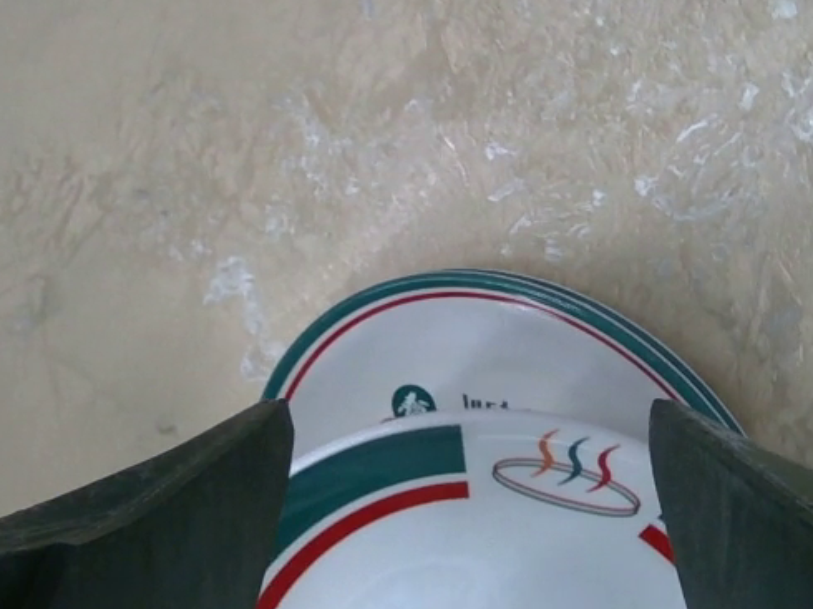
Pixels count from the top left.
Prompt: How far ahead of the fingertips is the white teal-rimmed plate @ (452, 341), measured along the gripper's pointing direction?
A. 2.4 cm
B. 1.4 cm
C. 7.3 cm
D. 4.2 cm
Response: C. 7.3 cm

